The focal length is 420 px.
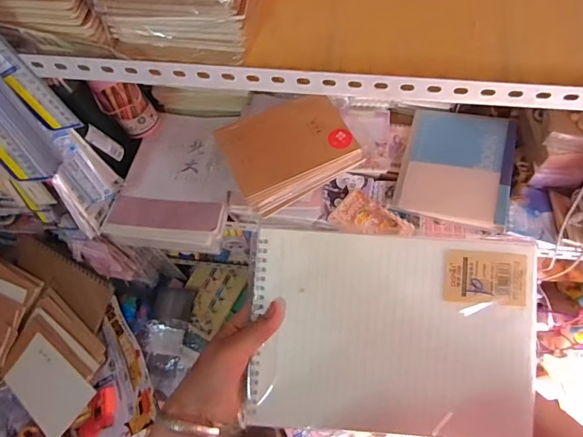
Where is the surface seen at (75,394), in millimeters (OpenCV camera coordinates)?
(-490, 402, 984)

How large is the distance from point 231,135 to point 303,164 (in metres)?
0.126

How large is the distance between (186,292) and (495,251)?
0.871 metres

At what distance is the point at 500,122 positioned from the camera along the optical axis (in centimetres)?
72.6

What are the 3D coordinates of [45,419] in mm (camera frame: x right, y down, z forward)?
(-549, 450, 972)

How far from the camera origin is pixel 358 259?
0.378 metres

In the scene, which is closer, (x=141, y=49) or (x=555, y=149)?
(x=141, y=49)

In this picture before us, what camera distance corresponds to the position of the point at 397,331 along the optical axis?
1.234 ft

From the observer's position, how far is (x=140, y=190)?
72.0cm

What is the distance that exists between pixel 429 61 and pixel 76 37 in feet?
1.182

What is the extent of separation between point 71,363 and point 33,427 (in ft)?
0.498

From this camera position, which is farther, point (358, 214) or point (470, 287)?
point (358, 214)

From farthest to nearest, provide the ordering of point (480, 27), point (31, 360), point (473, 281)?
point (31, 360), point (480, 27), point (473, 281)

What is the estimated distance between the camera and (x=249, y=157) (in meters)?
0.679

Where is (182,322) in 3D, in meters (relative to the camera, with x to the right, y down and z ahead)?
(-0.264, 0.255, 1.043)

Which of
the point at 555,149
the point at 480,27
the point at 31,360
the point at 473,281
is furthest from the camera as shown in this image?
the point at 31,360

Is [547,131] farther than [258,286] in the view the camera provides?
Yes

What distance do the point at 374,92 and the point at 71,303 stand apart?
0.956m

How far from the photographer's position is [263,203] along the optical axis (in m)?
0.648

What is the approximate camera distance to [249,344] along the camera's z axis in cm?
36.7

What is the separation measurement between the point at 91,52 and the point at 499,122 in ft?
2.122

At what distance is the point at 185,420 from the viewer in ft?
1.199

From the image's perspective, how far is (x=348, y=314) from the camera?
1.247 ft
